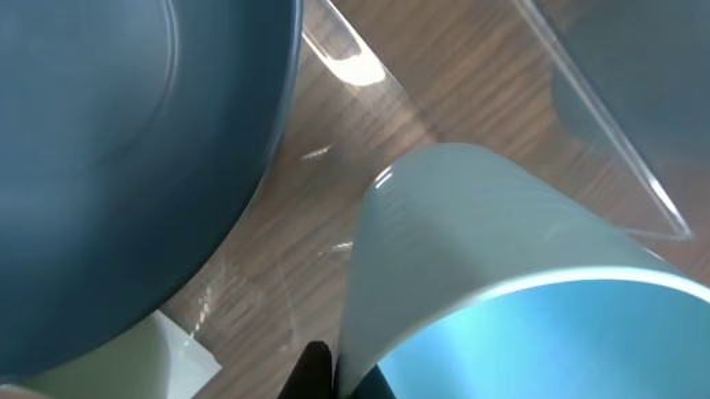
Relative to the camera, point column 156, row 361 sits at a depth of 6.5 inches.
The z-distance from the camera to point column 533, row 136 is 8.4 inches.
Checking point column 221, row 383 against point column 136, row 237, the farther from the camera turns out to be point column 221, row 383.
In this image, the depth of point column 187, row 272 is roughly 4.2 inches.
